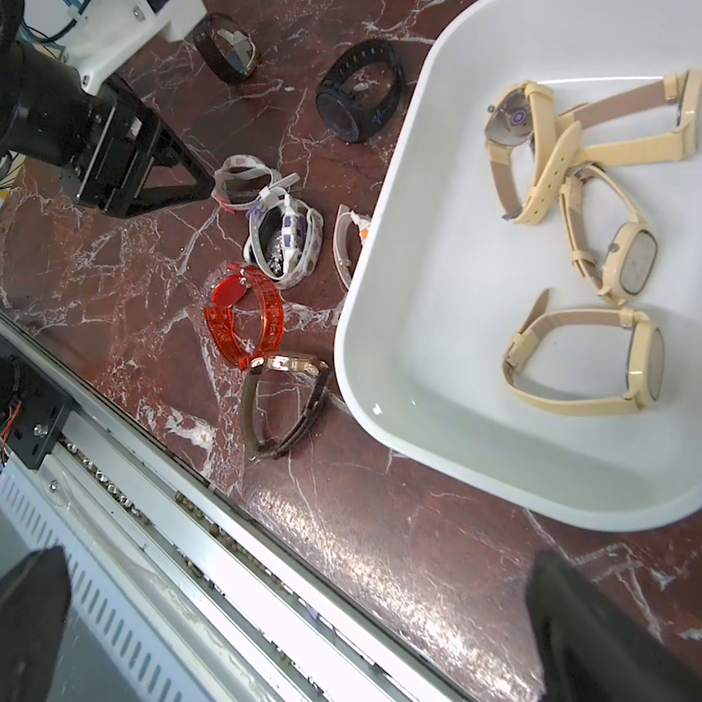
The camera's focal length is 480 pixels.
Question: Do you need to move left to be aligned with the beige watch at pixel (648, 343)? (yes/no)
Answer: no

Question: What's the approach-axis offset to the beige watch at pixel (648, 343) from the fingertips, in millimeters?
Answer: Looks like 121 millimeters.

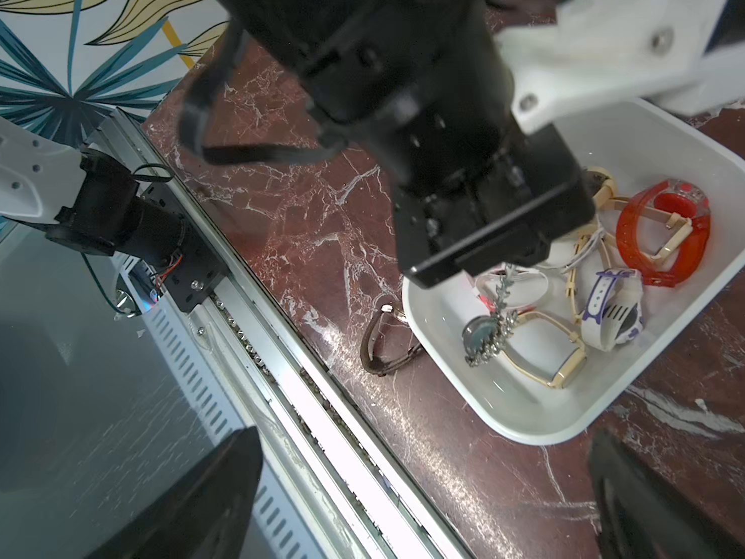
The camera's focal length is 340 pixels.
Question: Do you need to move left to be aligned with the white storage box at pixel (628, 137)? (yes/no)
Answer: no

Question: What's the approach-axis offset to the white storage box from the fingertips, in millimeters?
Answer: Looks like 236 millimeters.

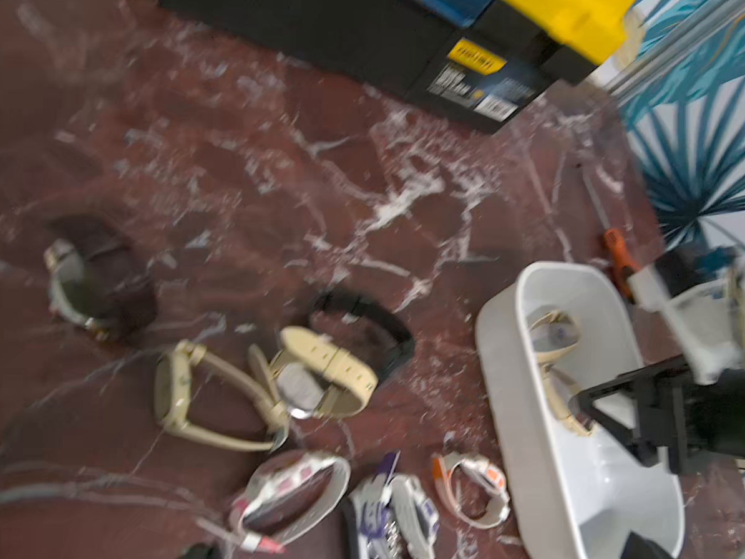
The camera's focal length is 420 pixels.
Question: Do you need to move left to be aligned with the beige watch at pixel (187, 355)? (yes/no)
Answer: yes

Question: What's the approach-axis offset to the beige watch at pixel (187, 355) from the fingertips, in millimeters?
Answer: Looks like 116 millimeters.

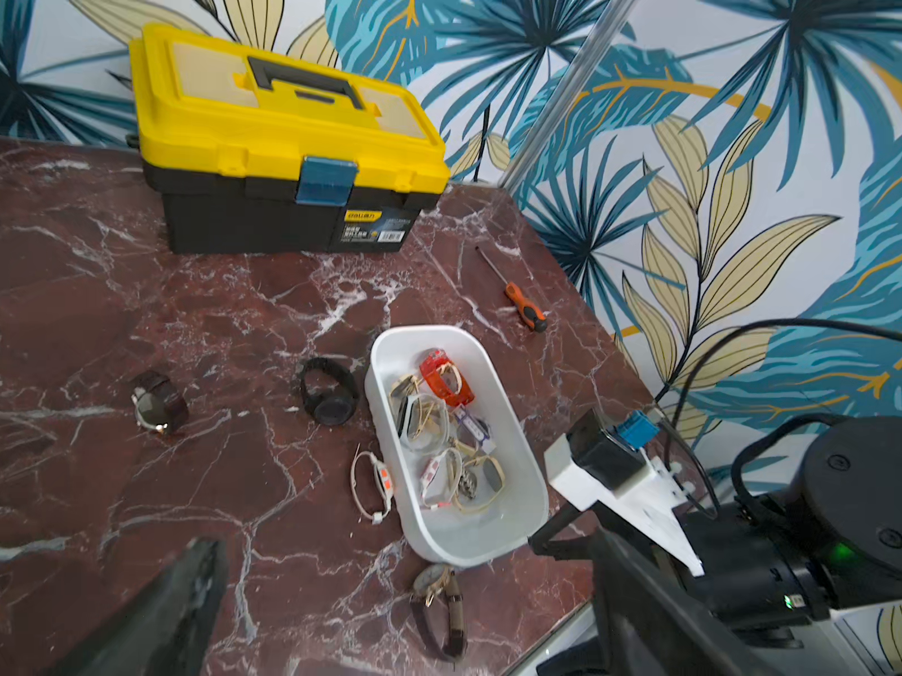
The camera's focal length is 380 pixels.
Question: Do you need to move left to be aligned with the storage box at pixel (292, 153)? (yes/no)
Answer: yes

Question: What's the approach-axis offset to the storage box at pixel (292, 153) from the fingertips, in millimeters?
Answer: Looks like 381 millimeters.

